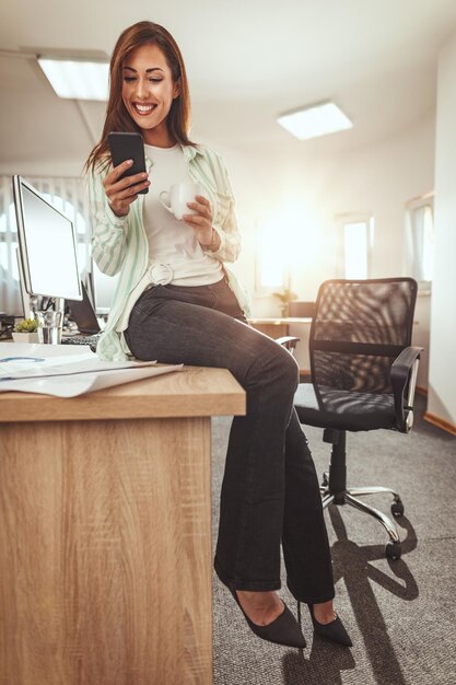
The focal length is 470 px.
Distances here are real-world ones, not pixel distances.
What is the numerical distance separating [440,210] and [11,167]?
201 inches

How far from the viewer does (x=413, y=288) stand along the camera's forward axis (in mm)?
1963

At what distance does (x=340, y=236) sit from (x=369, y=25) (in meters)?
2.74

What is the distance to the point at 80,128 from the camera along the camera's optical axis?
5.39 meters

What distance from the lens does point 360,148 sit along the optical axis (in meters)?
5.65

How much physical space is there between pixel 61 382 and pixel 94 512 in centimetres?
18

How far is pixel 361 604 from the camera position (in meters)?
1.37

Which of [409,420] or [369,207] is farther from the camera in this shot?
[369,207]

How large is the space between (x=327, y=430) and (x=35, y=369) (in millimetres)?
1365

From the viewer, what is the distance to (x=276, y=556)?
2.67ft

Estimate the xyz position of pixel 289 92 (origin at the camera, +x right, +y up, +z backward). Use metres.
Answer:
(0.58, 2.35, -4.46)

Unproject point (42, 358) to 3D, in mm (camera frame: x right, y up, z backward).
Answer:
(-371, -32, -948)

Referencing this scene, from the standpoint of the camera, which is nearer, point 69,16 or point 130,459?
point 130,459

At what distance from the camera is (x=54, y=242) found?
5.94ft

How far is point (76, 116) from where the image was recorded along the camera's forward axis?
511cm

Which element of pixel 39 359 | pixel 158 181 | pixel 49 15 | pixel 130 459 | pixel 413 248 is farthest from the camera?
pixel 413 248

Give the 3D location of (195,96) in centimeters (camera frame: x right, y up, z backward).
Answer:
(-32, 239, -462)

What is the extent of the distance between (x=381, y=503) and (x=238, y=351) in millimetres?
1639

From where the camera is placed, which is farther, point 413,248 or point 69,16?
point 413,248

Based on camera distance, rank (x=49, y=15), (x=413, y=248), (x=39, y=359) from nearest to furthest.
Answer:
(x=39, y=359), (x=49, y=15), (x=413, y=248)

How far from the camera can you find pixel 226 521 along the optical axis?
0.84m

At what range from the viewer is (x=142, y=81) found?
1057 mm

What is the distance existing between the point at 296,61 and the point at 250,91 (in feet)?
2.10
